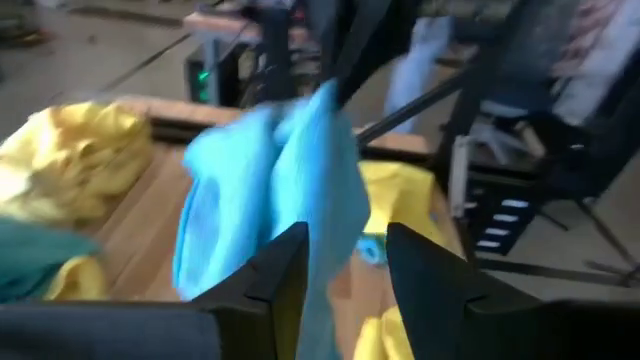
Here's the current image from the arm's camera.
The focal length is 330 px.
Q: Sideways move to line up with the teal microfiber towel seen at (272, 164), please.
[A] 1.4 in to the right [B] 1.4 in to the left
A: [B] 1.4 in to the left
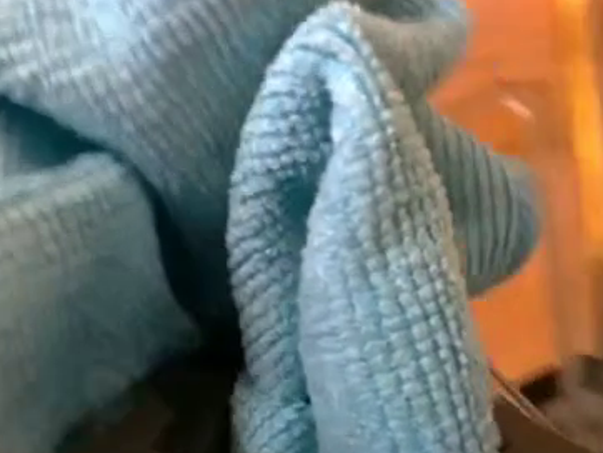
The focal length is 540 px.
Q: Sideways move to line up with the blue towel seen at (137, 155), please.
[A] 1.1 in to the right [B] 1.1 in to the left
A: [B] 1.1 in to the left
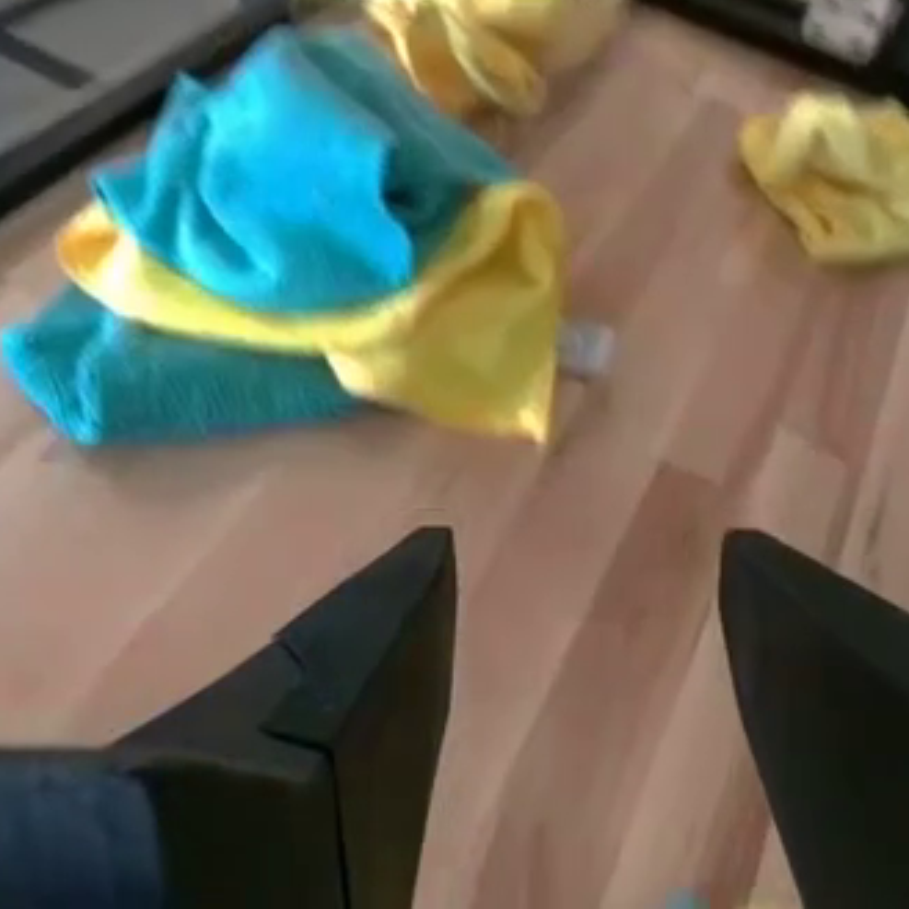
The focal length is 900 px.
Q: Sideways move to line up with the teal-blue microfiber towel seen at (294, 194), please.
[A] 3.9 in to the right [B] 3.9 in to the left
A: [B] 3.9 in to the left
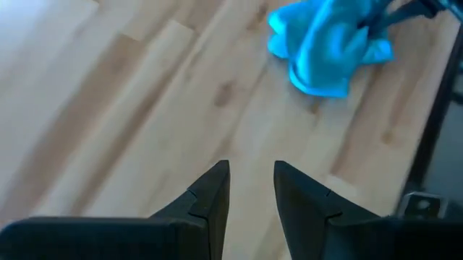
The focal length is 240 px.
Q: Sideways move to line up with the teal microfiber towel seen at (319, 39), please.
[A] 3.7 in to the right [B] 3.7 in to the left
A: [A] 3.7 in to the right
